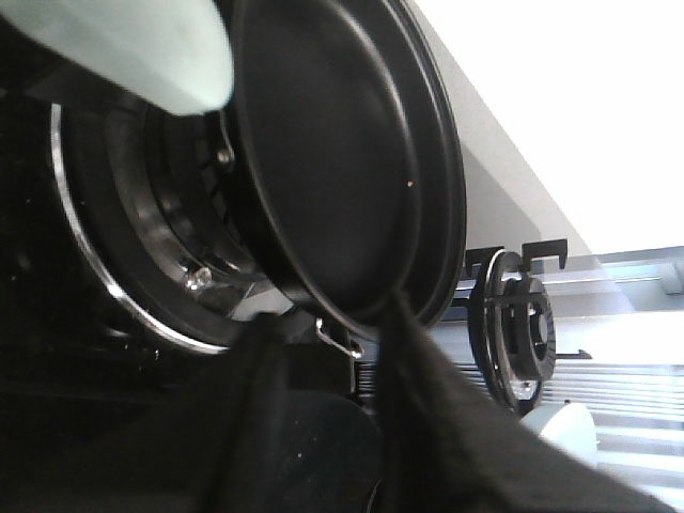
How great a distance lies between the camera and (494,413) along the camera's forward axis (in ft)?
0.256

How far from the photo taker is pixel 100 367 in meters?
0.192

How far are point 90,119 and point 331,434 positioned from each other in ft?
0.669

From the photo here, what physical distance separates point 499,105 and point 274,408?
24.89 inches

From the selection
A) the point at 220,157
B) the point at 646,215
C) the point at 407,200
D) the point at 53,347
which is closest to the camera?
the point at 220,157

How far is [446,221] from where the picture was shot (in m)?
0.270

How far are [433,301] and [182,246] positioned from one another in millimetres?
113

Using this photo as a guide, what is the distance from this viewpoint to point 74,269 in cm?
18.9

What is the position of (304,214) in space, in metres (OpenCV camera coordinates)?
(-0.016, -0.007, 0.211)

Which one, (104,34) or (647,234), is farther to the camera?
(647,234)

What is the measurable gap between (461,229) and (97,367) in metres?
0.178

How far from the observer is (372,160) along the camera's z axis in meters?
0.263

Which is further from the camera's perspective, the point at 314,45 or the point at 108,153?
the point at 314,45

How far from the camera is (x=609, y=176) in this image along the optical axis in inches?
32.17

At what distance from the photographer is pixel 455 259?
262mm

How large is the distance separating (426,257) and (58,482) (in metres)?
0.216

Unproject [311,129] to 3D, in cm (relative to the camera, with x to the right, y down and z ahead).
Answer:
(-1.4, -4.5, 22.7)

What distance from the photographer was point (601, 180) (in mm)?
828

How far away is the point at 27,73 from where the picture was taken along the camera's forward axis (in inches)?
7.29

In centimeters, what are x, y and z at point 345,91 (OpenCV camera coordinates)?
(0.1, -6.8, 25.1)

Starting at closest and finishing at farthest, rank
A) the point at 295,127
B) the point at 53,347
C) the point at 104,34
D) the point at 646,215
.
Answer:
the point at 104,34, the point at 53,347, the point at 295,127, the point at 646,215

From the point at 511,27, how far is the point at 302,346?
1.417 feet
